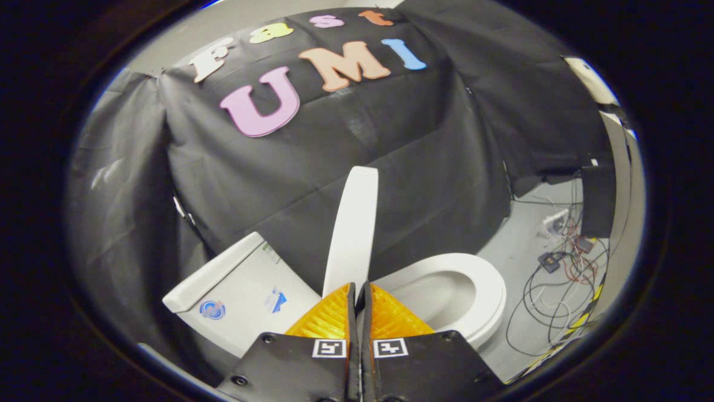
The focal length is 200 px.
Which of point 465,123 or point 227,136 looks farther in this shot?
point 465,123

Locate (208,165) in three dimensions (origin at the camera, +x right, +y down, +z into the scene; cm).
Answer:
(-58.8, -16.7, 60.5)

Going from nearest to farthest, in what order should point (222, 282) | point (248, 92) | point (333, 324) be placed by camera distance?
point (333, 324) < point (222, 282) < point (248, 92)

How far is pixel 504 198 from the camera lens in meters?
0.92

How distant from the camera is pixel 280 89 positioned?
0.63m

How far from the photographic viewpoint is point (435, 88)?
81.0cm

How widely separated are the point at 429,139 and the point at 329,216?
59.5 centimetres

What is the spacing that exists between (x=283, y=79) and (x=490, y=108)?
111.6cm

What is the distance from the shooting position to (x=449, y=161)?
852 mm

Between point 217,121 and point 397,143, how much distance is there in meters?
0.78

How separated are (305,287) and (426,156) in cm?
75.3

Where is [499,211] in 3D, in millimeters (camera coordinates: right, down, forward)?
(811, 60, 910)

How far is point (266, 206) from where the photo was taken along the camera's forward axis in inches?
26.54

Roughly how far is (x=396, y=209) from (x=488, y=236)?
1.931 ft

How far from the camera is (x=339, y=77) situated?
2.195ft

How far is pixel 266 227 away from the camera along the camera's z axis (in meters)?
0.67

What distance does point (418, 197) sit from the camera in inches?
32.07

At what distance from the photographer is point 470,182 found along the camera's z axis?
0.88m

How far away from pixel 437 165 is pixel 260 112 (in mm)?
802

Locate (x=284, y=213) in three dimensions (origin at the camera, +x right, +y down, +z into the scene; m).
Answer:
(-0.267, 0.053, 0.693)

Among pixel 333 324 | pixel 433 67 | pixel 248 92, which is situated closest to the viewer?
pixel 333 324

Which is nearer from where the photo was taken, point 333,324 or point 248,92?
point 333,324

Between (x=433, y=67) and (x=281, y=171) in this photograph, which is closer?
(x=281, y=171)
